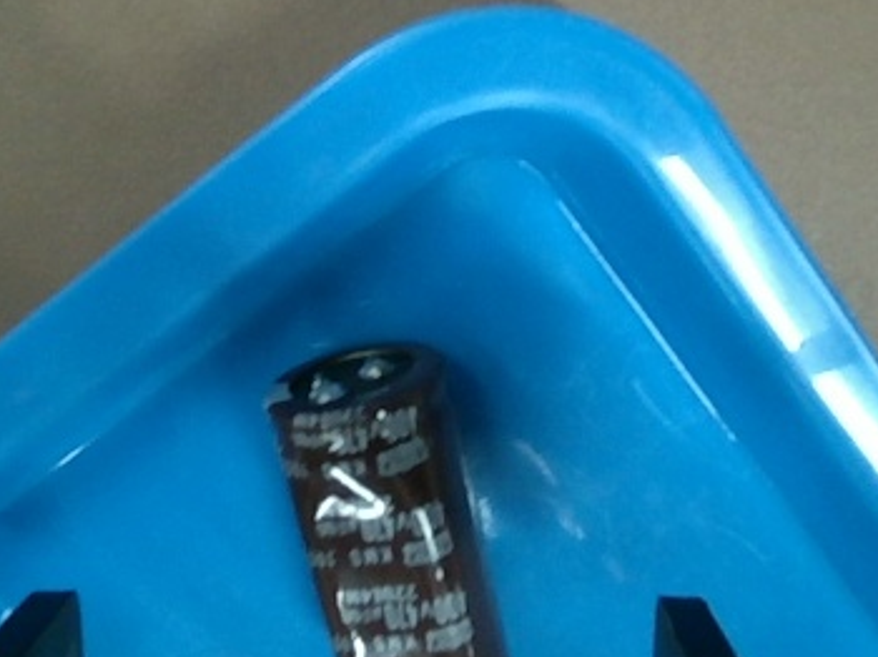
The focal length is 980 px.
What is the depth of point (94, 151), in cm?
16.2
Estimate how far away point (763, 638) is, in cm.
19.0
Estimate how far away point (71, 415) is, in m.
0.142
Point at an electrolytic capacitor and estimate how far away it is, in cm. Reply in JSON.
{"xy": [390, 535], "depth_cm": 14.9}
